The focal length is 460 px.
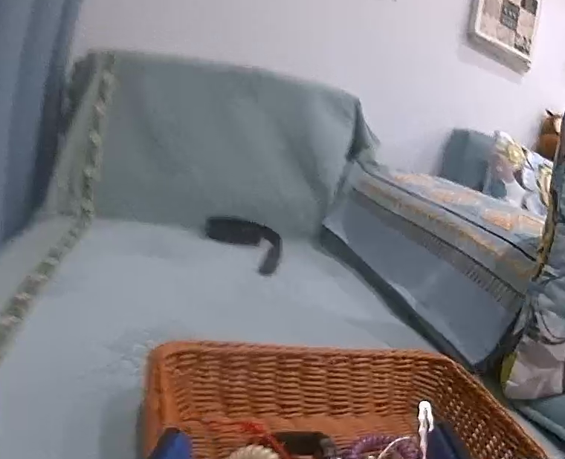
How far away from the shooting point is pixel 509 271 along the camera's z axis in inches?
24.03

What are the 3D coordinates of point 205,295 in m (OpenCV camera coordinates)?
(-0.114, 0.095, 0.665)

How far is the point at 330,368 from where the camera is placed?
0.390 metres

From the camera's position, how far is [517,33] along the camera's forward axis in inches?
57.15

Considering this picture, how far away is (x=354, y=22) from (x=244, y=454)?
1382 millimetres

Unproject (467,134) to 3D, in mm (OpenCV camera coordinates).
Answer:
(618, -346, 1450)

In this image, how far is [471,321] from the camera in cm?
62.9

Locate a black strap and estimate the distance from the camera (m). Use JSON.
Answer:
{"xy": [249, 238], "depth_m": 1.085}

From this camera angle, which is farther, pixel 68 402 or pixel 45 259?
pixel 45 259

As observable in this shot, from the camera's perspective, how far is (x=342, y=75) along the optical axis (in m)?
1.386

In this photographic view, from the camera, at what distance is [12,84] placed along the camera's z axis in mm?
730

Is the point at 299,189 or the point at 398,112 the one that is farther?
the point at 398,112

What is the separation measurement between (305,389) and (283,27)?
120.4 centimetres

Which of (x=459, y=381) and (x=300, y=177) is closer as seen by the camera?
(x=459, y=381)

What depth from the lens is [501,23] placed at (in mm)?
1429

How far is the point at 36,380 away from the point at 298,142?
3.207ft

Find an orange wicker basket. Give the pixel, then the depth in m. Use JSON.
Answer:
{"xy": [312, 371], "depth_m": 0.384}

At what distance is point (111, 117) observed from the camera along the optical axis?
110.5 cm

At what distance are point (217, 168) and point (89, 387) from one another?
850 mm
